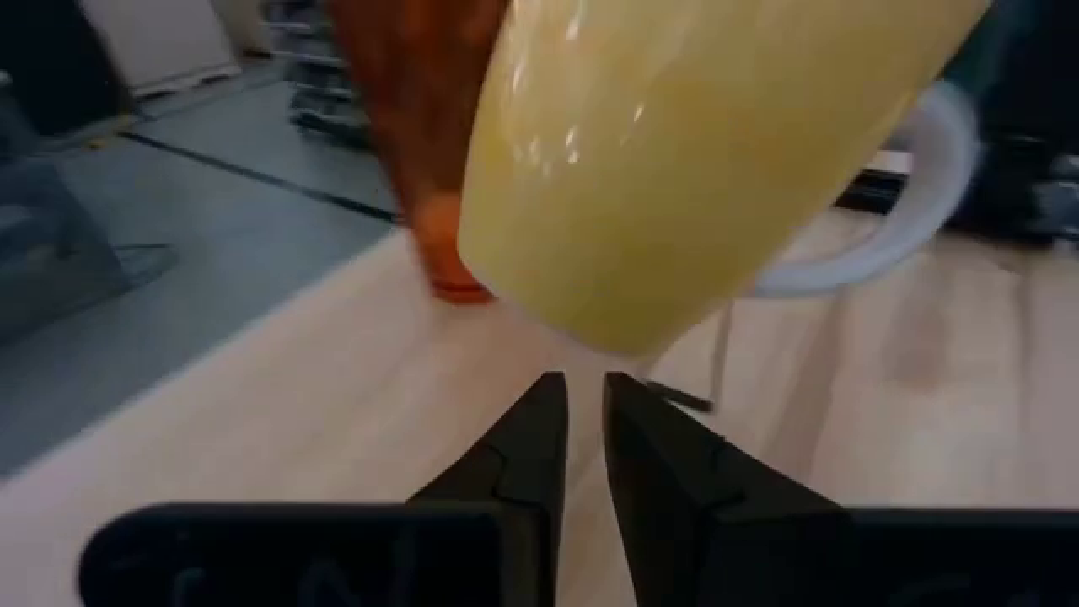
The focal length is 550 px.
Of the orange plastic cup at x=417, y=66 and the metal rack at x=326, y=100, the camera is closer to the orange plastic cup.
